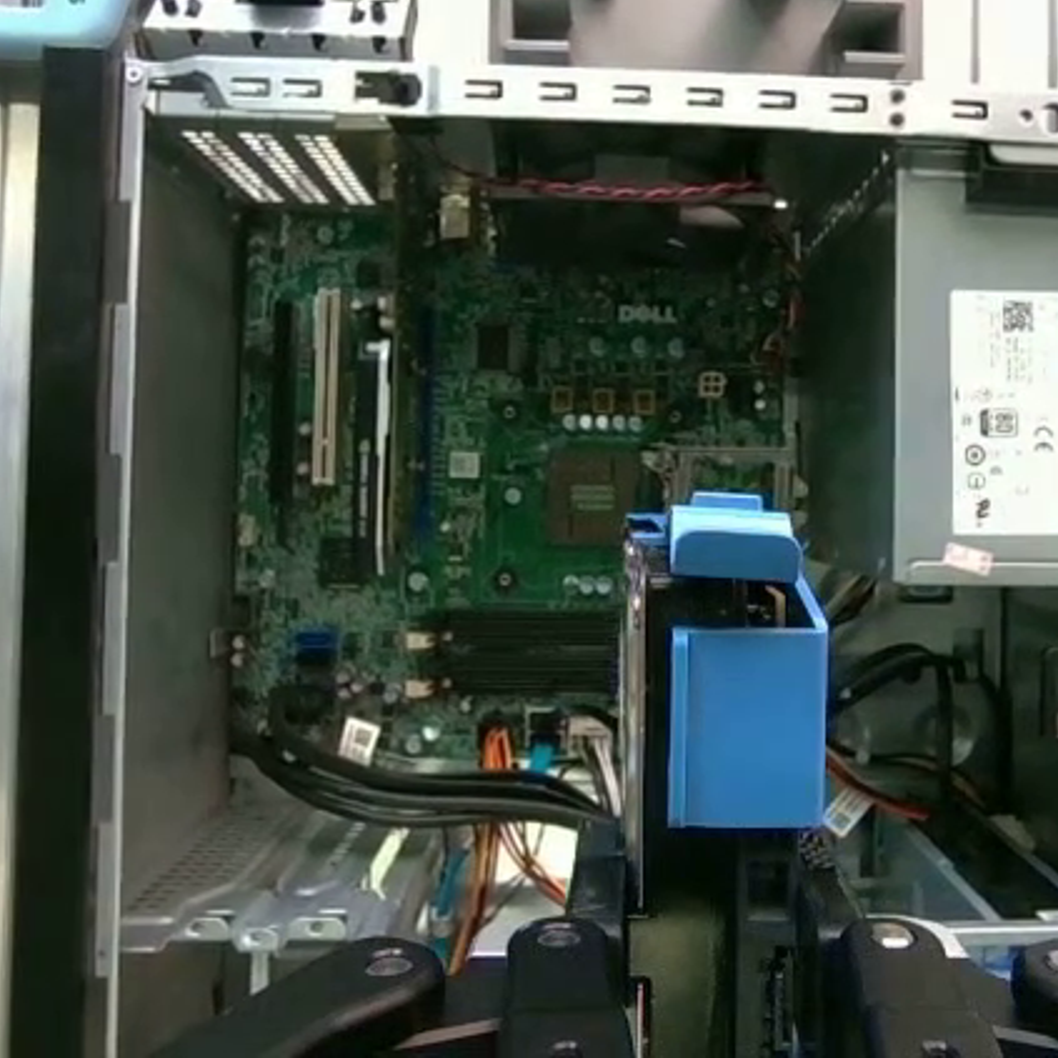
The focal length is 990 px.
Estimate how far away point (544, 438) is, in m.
0.446
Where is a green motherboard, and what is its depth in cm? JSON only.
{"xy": [458, 406], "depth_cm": 44.5}
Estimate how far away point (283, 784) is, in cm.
37.7
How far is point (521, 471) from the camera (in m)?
0.445
